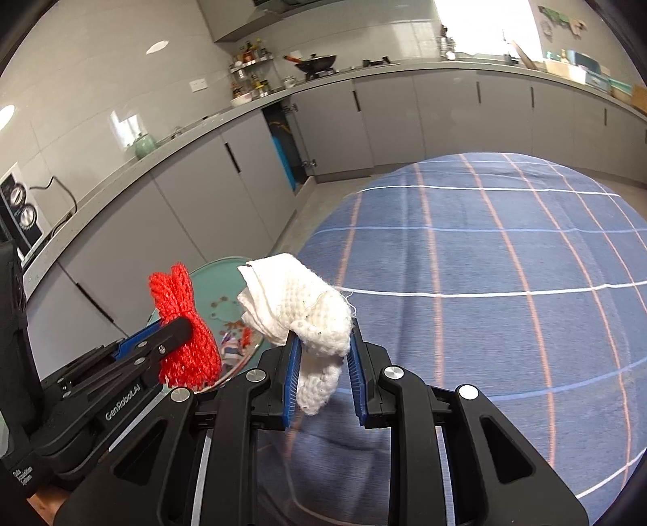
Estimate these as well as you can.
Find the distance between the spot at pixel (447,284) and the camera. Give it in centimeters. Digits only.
20.3
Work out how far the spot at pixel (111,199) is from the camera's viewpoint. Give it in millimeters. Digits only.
464
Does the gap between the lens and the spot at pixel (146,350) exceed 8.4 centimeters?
Yes
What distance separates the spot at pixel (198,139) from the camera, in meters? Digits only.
0.763
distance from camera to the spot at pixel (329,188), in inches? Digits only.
69.0
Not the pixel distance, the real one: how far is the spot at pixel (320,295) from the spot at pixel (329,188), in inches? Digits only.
67.8
